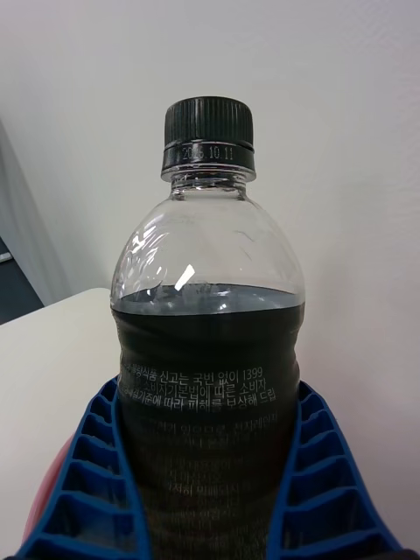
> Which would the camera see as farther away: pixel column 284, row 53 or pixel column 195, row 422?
Pixel column 284, row 53.
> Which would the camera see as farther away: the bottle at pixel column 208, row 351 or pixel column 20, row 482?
Pixel column 20, row 482.
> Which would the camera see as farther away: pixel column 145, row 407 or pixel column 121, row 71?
Pixel column 121, row 71.
